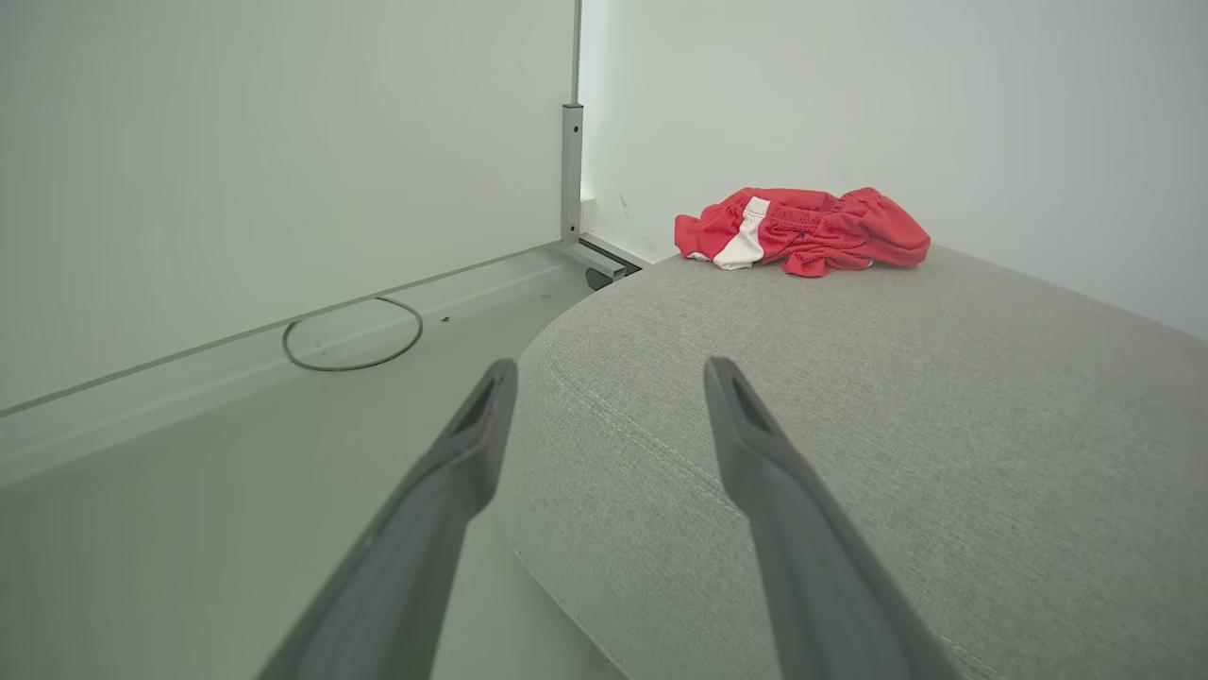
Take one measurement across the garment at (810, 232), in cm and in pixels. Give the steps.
Real span ≈ 22.9 cm
Edge pixels: (675, 232), (926, 232)
Span in the image = 926 − 675 = 251 px
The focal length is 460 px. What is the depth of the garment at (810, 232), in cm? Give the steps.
Distance from the camera = focal length × real span / span in the image = 460 × 22.9 / 251 = 42.0 cm
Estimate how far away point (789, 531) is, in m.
0.069
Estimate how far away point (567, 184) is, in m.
0.991
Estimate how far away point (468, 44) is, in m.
0.733
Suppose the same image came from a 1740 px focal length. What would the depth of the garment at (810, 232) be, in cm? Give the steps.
Distance from the camera = focal length × real span / span in the image = 1740 × 22.9 / 251 = 158.7 cm
